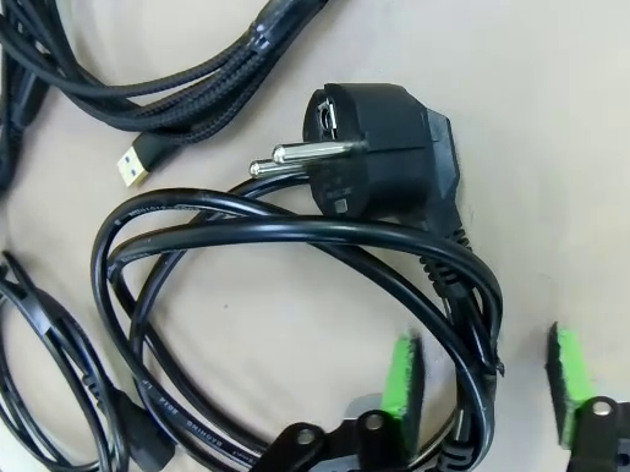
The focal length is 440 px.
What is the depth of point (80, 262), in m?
0.175
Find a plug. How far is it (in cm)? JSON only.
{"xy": [377, 157], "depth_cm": 10.7}
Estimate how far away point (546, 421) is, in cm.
16.1
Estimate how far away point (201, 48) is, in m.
0.140
